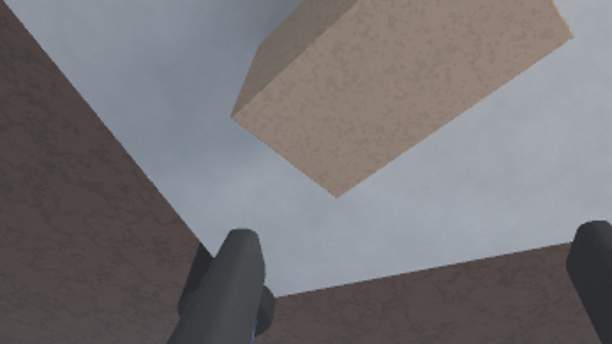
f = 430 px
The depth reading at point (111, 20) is 26 cm.
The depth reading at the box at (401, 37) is 17 cm.
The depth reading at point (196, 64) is 28 cm.
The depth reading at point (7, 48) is 121 cm.
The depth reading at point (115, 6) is 26 cm.
